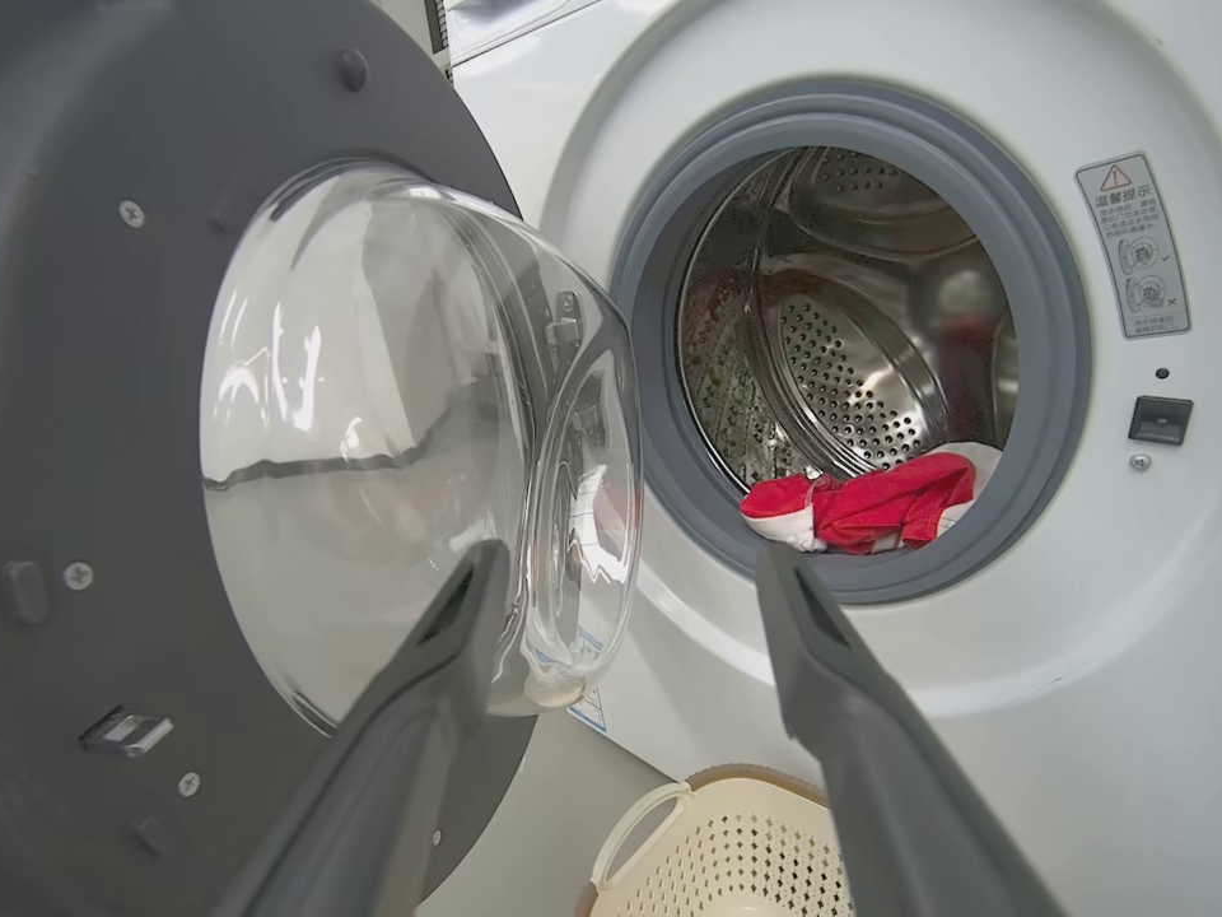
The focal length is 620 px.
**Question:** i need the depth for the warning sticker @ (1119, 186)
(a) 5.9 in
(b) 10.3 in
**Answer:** b

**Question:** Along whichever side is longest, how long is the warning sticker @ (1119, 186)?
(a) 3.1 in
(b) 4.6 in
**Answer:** a

